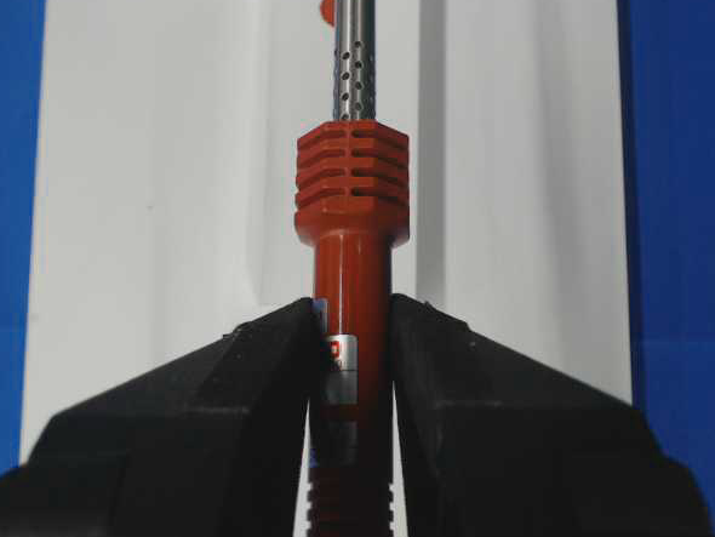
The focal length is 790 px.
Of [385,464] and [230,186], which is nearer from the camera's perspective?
[385,464]

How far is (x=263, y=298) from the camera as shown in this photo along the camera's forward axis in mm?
288

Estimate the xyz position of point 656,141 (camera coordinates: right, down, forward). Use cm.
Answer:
(11.9, -5.1, 31.5)

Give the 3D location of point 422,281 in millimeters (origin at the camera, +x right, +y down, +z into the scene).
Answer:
(24, 5, 296)

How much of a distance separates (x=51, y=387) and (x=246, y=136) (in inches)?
4.56

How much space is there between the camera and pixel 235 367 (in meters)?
0.103

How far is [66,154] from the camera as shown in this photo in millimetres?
293

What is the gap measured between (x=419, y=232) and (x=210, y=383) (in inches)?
8.30

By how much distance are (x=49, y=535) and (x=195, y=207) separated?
233 millimetres

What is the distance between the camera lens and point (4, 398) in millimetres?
282

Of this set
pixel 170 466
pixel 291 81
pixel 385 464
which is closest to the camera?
pixel 170 466

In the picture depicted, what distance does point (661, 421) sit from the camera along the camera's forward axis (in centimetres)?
29.7

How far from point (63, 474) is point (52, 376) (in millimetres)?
224

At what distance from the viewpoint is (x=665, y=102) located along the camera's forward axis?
0.318m

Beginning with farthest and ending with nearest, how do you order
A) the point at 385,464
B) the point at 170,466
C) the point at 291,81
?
the point at 291,81, the point at 385,464, the point at 170,466

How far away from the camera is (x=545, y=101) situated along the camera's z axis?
31.2cm

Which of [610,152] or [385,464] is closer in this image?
[385,464]

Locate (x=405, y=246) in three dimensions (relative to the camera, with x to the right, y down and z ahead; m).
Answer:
(0.018, -0.008, 0.296)

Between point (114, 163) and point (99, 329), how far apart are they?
2.45 inches

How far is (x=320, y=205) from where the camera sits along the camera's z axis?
0.156 metres

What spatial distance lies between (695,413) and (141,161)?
230 mm

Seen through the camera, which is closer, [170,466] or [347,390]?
[170,466]

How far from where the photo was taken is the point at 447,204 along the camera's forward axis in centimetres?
30.2
